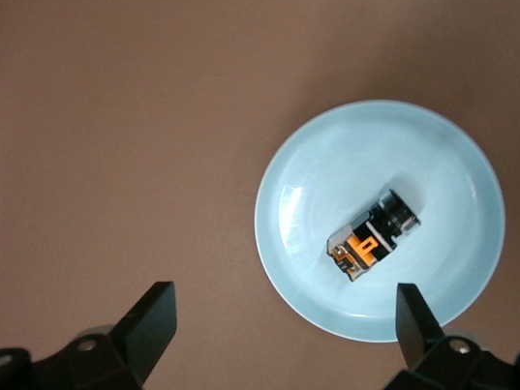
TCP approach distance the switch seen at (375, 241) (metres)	0.10
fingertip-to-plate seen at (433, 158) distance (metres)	0.17
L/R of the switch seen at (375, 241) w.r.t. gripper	right
